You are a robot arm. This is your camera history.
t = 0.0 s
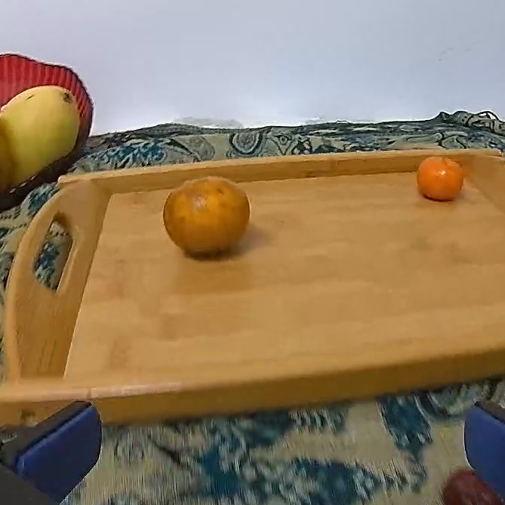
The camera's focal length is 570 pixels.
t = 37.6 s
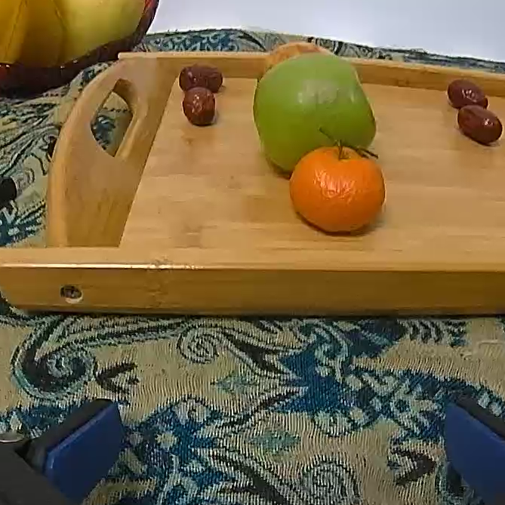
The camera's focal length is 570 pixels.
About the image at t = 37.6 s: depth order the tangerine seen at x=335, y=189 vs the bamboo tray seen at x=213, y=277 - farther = tangerine
